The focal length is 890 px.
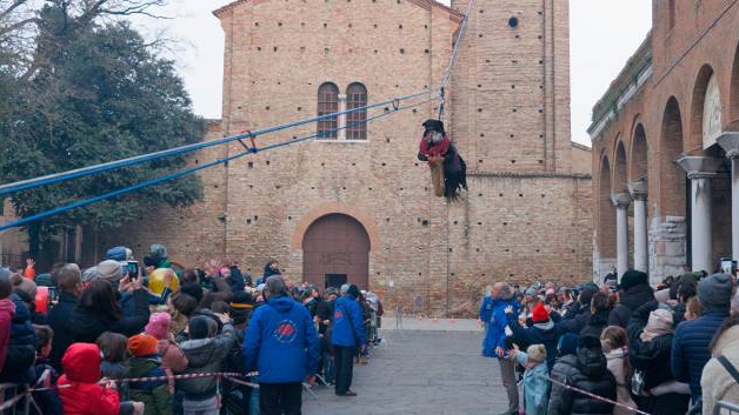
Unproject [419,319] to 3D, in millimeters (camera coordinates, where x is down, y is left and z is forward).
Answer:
(3711, -1660, 29378)

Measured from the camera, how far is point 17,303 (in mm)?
5389

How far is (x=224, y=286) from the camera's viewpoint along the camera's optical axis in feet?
33.8

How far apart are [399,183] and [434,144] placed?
1831cm

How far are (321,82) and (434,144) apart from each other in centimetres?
1906

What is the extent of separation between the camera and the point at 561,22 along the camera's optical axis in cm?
3145

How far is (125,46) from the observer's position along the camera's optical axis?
27.5 meters

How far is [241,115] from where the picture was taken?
29.9 meters

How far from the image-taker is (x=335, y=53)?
99.3ft

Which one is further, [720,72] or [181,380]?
[720,72]

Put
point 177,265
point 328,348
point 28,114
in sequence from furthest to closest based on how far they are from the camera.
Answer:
point 177,265 → point 28,114 → point 328,348

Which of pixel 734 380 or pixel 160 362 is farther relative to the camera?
pixel 160 362

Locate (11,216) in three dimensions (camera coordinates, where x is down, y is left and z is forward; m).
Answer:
(0.31, 11.86, 29.39)

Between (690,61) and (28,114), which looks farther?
(28,114)

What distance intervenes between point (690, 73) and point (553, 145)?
15.9m

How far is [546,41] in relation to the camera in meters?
31.5

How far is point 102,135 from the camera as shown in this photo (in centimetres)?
2677

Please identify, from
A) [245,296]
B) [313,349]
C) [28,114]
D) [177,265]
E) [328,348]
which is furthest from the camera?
[177,265]

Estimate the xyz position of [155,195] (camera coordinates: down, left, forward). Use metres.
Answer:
(-0.37, 6.74, 28.03)

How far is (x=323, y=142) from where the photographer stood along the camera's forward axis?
3003 centimetres

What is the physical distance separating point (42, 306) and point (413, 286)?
75.5 feet

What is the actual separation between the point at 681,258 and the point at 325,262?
15.0 meters

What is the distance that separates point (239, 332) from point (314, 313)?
5326mm
